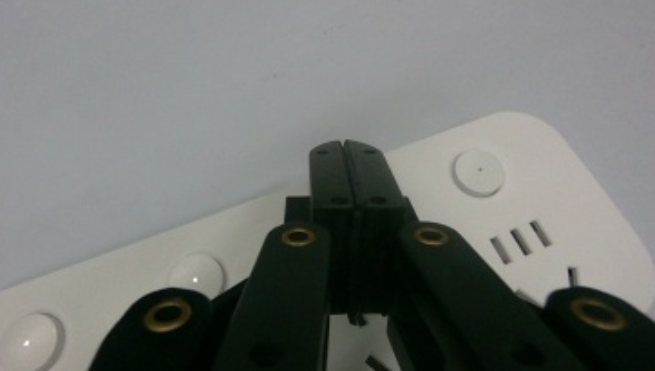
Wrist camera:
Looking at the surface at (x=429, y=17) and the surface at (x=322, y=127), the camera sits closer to the surface at (x=322, y=127).
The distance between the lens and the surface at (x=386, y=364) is 10 centimetres.
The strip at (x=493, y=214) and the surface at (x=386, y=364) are 5 centimetres apart.
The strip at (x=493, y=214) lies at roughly 11 centimetres from the camera.
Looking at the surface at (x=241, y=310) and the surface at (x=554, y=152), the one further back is the surface at (x=554, y=152).
